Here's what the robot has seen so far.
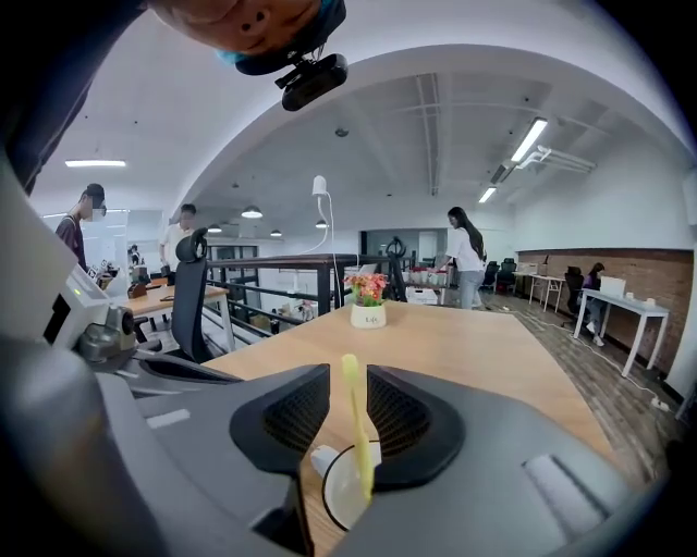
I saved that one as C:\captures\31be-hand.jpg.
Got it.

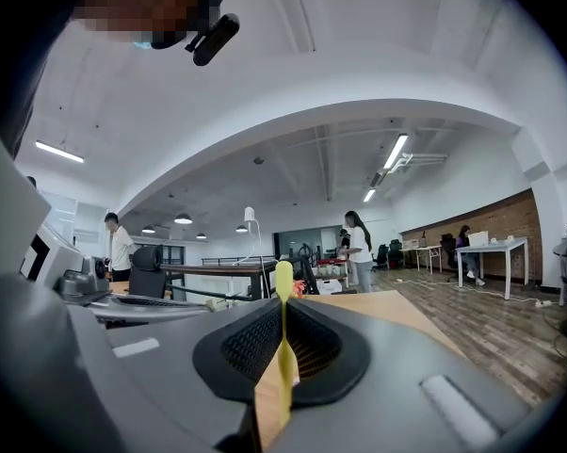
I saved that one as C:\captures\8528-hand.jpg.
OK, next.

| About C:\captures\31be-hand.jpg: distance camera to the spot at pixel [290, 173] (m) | 3.54 |
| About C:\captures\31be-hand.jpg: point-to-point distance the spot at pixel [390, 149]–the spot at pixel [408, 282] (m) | 3.05 |
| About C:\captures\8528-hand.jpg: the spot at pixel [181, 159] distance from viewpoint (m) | 1.37 |
